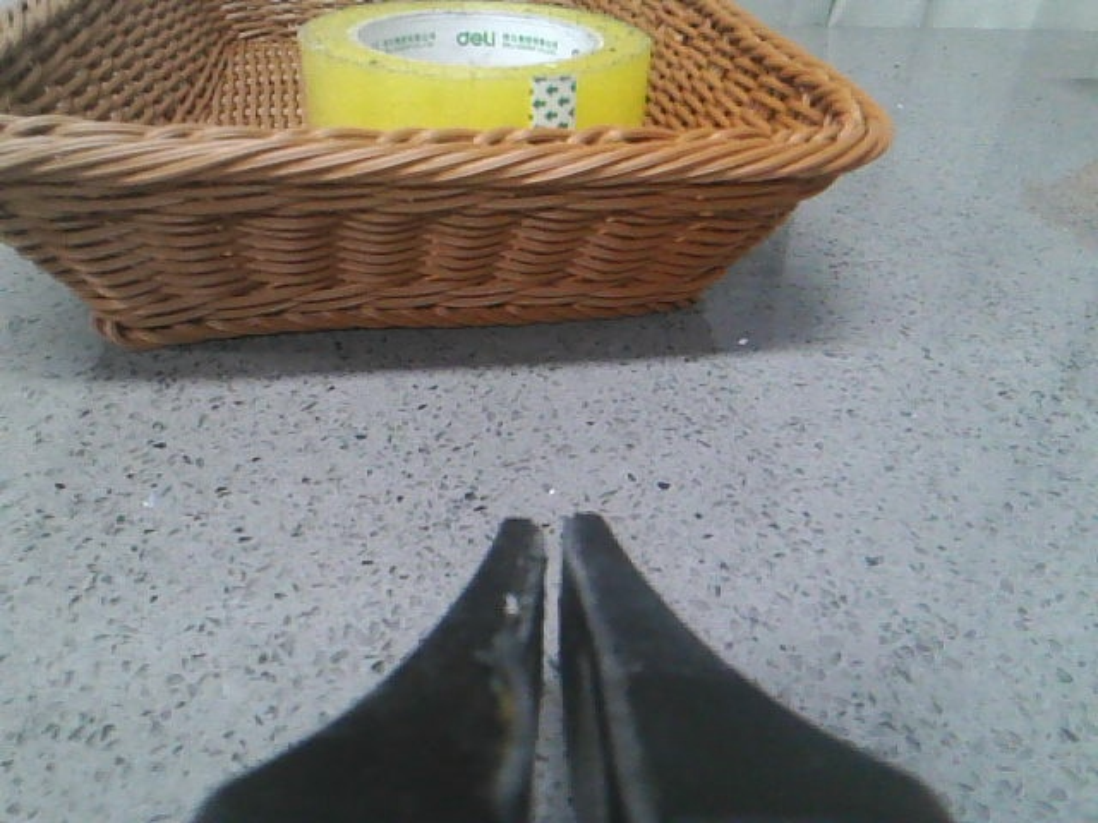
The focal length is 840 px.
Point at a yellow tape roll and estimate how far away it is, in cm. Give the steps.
Pixel: (476, 69)
Edge pixels: (302, 66), (649, 66)
Apparent span = 649 − 302 = 347 px
Actual span ≈ 10.3 cm
Depth = focal length × actual span / apparent span = 840 × 10.3 / 347 = 24.9 cm
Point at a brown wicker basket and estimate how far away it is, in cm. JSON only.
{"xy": [429, 206], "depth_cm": 19.1}
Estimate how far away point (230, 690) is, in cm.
14.7
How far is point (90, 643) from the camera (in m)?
0.15
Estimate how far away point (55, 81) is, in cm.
25.2
